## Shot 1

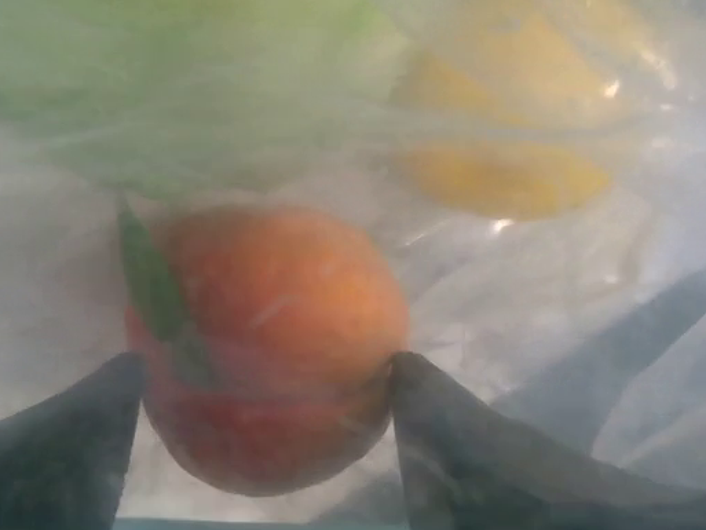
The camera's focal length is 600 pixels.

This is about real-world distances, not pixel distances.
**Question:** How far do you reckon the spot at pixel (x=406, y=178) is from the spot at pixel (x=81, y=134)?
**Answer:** About 10.0 cm

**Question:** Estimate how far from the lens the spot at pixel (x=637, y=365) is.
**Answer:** About 33.6 cm

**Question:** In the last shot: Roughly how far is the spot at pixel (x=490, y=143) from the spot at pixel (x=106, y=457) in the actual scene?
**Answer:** About 15.1 cm

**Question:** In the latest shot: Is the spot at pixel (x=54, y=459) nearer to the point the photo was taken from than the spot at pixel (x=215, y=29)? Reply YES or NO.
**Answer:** YES

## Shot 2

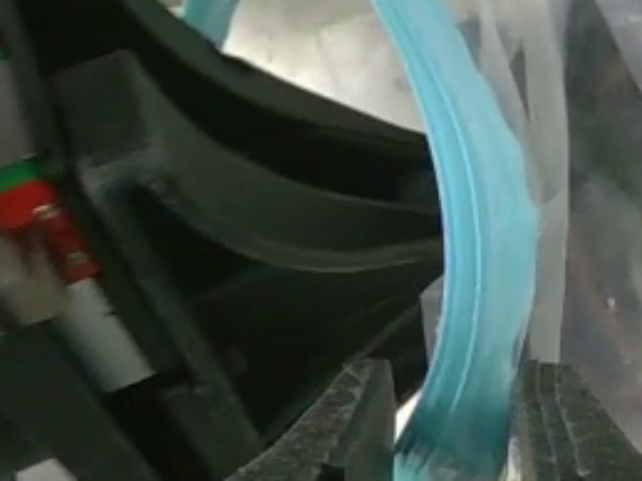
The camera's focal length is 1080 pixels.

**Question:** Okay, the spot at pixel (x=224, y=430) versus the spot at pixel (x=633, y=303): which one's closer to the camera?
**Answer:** The spot at pixel (x=224, y=430)

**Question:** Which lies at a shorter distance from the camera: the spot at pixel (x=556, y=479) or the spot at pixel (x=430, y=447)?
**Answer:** The spot at pixel (x=556, y=479)

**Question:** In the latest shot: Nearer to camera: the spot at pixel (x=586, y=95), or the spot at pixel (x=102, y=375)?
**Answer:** The spot at pixel (x=102, y=375)

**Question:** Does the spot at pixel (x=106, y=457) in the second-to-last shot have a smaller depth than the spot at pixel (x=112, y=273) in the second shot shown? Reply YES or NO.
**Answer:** YES

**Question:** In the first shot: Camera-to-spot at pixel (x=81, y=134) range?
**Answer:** About 14.9 cm

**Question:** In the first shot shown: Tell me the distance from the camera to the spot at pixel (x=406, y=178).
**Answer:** About 19.8 cm

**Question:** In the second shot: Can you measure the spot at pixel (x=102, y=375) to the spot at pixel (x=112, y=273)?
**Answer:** About 2.0 cm

